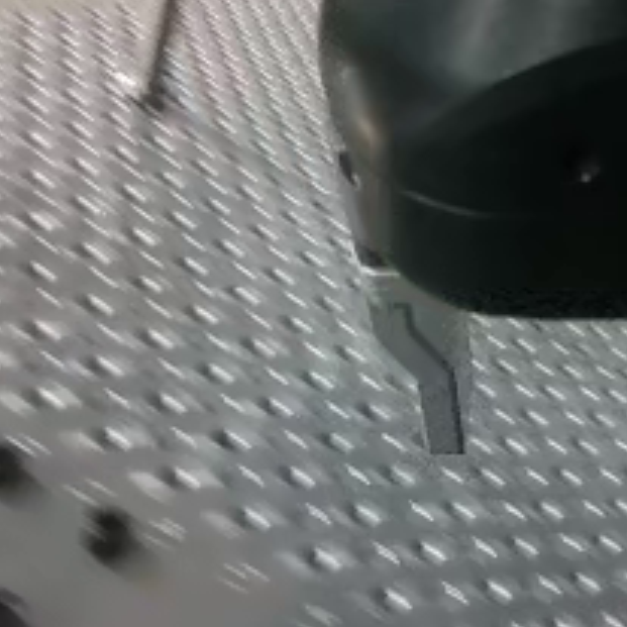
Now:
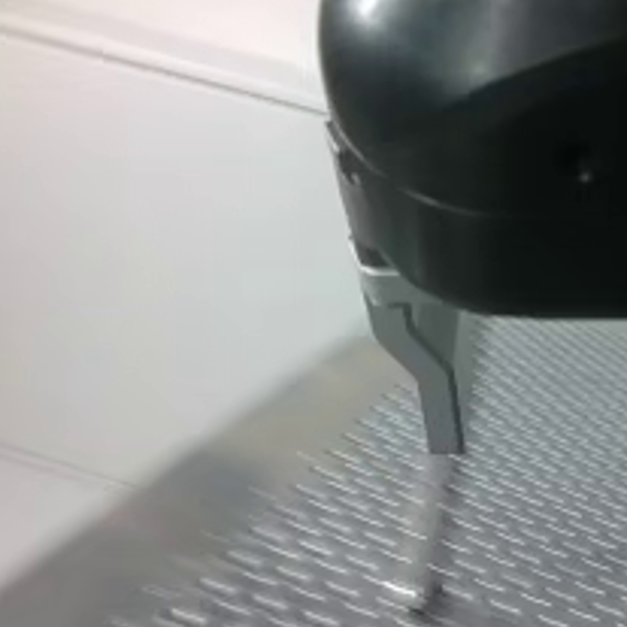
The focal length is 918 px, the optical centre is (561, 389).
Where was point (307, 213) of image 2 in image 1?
out of view
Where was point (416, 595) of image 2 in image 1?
[138, 87]
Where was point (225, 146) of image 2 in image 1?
out of view
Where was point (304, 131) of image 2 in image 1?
out of view
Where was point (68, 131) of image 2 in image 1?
out of view
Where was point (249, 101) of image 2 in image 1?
out of view
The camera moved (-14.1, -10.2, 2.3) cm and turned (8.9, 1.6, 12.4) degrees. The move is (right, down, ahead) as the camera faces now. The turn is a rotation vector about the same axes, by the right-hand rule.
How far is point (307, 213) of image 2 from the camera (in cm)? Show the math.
Match in image 1: out of view, so can't triangulate
Estimated depth ≈ 129.7 cm
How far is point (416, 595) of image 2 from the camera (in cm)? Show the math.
Match in image 1: (138, 87)
Lens distortion: small
Without the rotation = (138, 87) rotated by (-8.9, -1.6, -12.4) degrees = (81, 332)
Disparity in x = 81 - 416 = -335 px
Pixels from centre = 81 - 561 = -480 px
Depth = (focal length * move right - pixels from centre * move ahead) / disparity = (918 * (-14.1) - (-480) * 2.3) / (-335) = (-12943.8 - (-1104)) / (-335) = -11839.8 / (-335) = 35.3 cm
